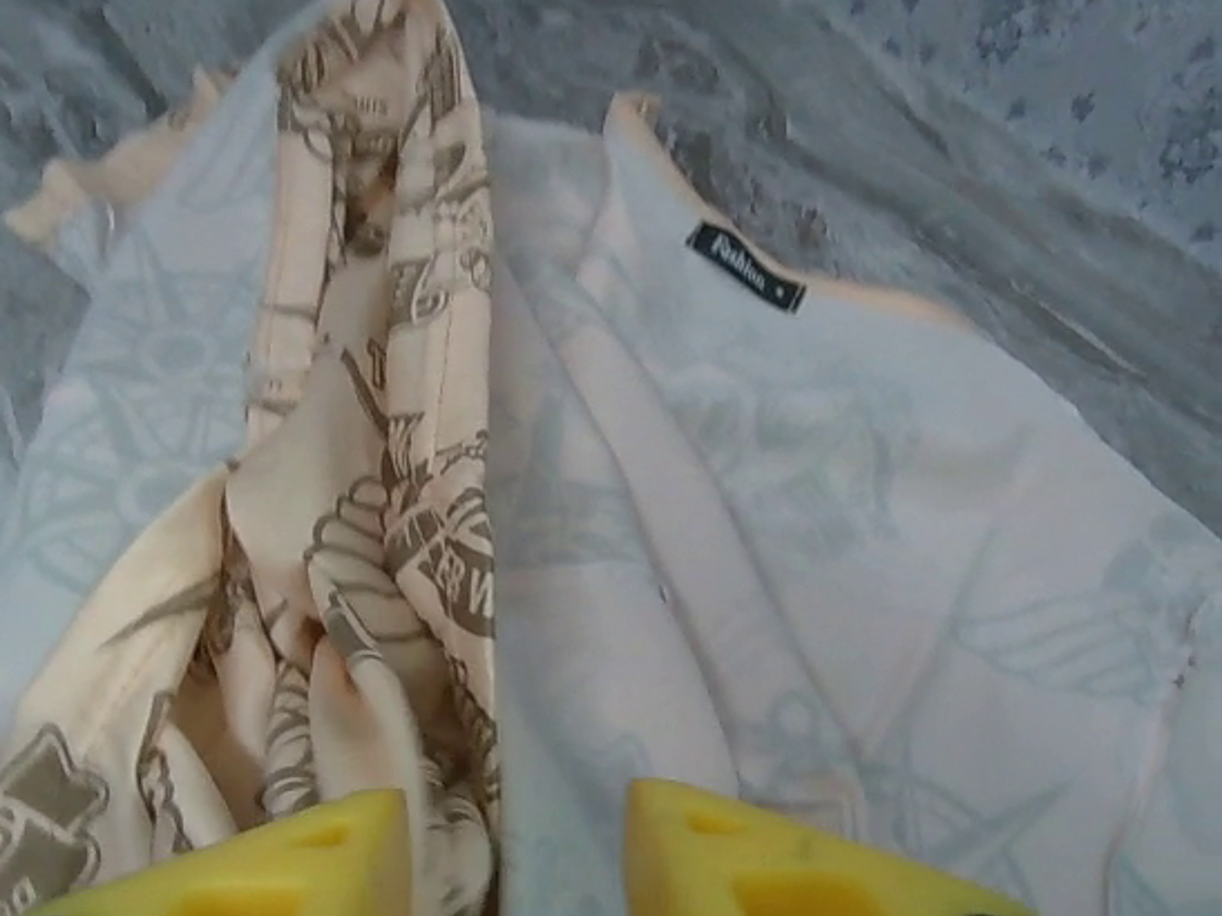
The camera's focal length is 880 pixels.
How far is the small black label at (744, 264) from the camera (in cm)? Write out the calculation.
Physical span ≈ 5.2 cm
Edges: (694, 228), (799, 304)
Span in the image = √((799 − 694)² + (304 − 228)²) = 130 px
Depth = focal length × physical span / span in the image = 880 × 5.2 / 130 = 35.2 cm
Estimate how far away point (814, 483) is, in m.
0.30
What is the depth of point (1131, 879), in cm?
23.8
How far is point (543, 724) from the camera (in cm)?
19.2
